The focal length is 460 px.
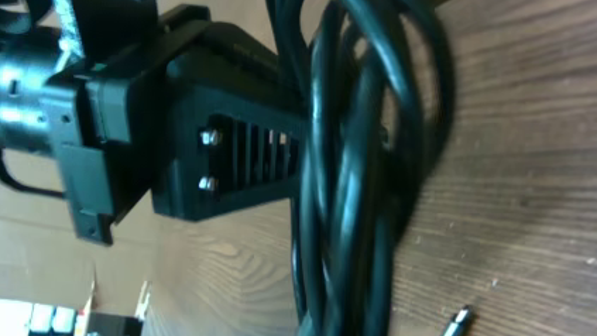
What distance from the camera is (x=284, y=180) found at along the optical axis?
16.9 cm

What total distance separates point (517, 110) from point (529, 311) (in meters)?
0.092

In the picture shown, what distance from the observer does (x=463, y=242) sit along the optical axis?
237mm

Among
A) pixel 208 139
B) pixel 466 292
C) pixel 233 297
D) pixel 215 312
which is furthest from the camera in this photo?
pixel 215 312

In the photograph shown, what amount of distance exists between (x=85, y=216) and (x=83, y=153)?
0.026 metres

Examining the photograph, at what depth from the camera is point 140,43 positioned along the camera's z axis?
16.0 cm

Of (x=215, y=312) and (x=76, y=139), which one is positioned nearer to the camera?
(x=76, y=139)

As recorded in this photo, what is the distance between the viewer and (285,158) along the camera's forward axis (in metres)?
0.168

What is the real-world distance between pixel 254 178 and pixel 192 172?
23mm

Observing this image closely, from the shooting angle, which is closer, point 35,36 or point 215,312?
point 35,36

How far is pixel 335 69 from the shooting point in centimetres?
10.3

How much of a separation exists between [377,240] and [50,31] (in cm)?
15.9

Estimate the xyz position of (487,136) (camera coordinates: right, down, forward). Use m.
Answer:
(0.094, -0.015, 0.241)

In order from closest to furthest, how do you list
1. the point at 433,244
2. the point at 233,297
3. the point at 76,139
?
the point at 76,139
the point at 433,244
the point at 233,297

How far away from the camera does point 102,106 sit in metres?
0.133

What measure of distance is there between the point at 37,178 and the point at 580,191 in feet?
2.692

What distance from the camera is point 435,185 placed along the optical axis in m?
0.264

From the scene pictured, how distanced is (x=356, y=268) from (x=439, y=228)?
0.175 meters

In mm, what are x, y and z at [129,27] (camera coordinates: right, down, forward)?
(-62, -51, 163)

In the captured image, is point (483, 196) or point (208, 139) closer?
point (208, 139)

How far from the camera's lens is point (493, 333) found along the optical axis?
0.689 feet

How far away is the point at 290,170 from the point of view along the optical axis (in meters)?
0.171

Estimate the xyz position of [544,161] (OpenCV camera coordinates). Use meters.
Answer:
(0.106, -0.002, 0.210)
